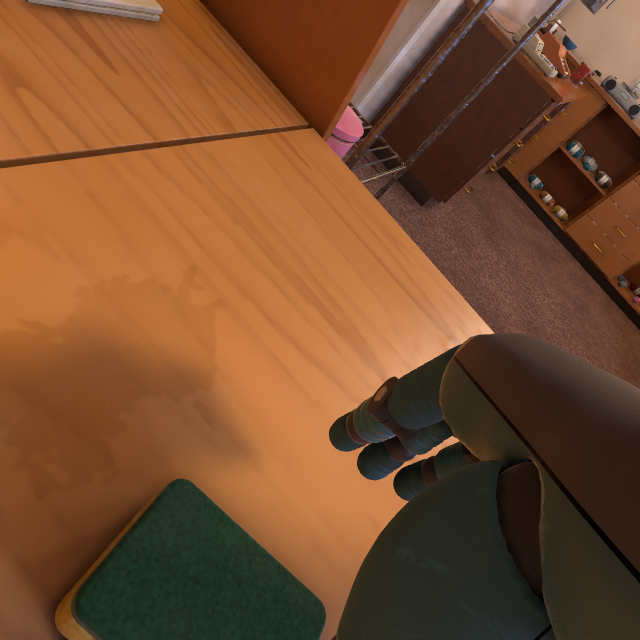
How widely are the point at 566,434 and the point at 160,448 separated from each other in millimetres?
221

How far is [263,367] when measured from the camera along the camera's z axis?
1.069ft

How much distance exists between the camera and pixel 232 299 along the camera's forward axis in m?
0.34

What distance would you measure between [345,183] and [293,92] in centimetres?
13.4

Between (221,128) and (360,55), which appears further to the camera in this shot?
(360,55)

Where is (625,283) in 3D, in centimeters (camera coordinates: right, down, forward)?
(229.1, -27.4, 368.7)

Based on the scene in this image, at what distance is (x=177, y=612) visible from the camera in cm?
18.8

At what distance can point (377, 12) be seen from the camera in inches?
19.76

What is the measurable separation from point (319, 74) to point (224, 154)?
19.5 cm

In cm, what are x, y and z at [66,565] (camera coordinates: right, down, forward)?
(-10.4, 10.1, 20.2)

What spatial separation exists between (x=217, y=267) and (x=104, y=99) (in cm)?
16.8

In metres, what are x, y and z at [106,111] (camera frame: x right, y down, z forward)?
(-0.164, -0.160, 0.378)

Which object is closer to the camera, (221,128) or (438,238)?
(221,128)

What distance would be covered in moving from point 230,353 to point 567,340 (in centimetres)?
278.2

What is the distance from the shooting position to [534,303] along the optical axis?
2.72 meters

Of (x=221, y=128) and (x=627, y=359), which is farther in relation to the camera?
(x=627, y=359)

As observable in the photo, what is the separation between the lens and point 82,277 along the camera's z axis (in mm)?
282

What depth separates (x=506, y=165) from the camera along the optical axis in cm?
370.9

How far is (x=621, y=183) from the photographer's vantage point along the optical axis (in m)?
3.42

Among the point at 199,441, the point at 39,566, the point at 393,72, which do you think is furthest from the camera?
the point at 393,72

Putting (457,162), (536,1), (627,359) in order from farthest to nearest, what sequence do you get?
(627,359)
(536,1)
(457,162)

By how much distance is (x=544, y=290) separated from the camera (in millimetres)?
2942

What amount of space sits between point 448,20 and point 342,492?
2.40 m
